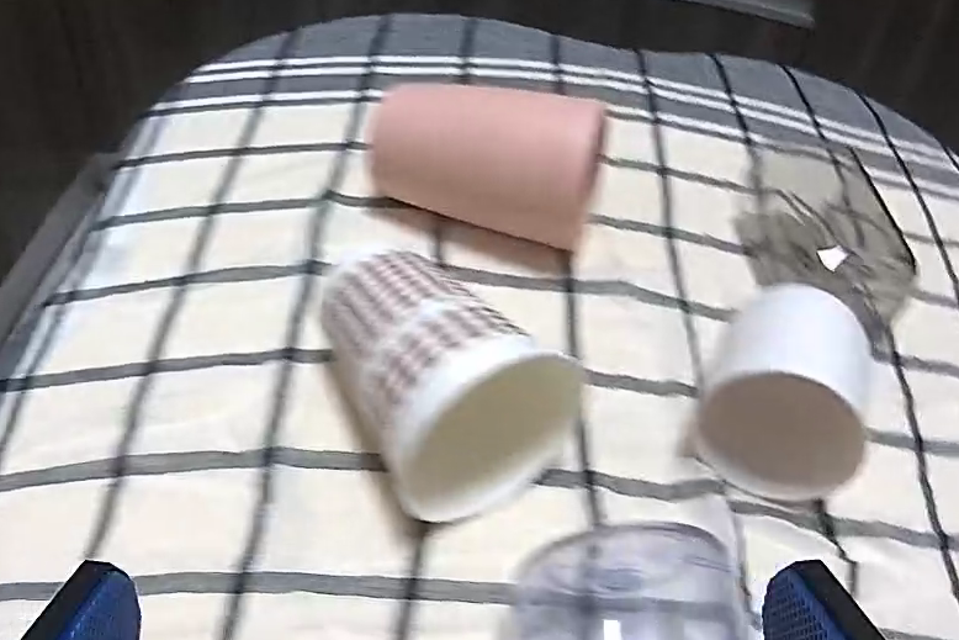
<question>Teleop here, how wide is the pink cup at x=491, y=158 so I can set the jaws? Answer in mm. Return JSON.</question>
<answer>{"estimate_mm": 65}</answer>
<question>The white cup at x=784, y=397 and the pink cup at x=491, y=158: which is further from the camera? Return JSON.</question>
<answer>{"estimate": "pink cup"}</answer>
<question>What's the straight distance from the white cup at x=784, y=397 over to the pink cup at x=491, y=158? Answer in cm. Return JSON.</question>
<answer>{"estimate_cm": 16.6}</answer>
